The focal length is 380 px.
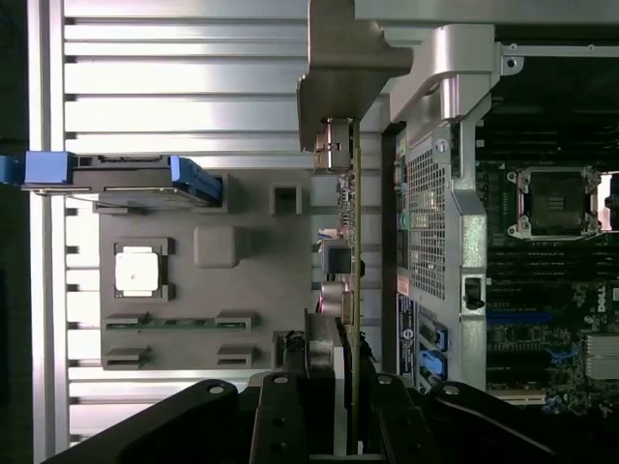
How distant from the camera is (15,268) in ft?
4.358

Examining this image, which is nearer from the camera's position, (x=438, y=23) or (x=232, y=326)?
(x=232, y=326)

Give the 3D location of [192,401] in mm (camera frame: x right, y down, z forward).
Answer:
(-28, 40, 93)

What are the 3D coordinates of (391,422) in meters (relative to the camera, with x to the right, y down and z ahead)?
(0.018, 0.042, 0.085)

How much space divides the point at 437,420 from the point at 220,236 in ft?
0.619

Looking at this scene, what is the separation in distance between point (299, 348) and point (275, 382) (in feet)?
0.092

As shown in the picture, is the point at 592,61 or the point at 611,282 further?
the point at 611,282

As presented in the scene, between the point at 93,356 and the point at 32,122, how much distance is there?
0.255 metres

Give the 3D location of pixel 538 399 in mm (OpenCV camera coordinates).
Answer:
(232, 165, 381)

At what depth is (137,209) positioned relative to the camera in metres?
0.369

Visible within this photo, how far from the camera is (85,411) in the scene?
1.315 ft

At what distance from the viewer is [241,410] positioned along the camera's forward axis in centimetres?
9.9

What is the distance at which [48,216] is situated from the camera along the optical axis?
1.304ft

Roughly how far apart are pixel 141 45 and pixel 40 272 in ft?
0.856

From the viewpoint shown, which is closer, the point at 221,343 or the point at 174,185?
the point at 174,185

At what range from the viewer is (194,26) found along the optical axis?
39.8 cm

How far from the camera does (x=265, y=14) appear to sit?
398 mm

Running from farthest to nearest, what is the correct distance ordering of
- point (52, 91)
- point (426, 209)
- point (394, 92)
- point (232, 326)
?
point (52, 91) → point (232, 326) → point (394, 92) → point (426, 209)

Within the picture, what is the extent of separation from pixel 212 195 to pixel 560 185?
1.139 feet

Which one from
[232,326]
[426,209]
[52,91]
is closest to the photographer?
[426,209]

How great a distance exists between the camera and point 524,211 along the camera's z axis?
385 millimetres

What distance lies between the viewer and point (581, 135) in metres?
0.385

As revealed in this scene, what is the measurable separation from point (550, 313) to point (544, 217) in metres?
0.100
